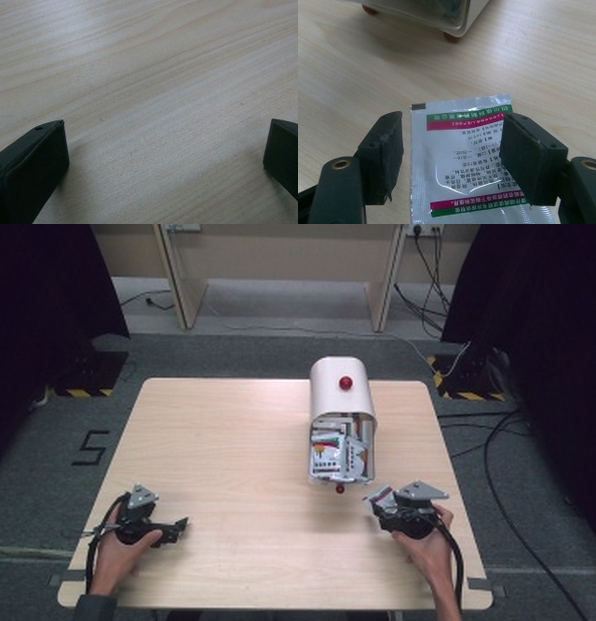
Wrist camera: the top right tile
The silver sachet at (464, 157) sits 12 centimeters from the camera.
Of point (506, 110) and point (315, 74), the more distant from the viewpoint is point (315, 74).
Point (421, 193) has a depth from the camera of 11 centimeters.
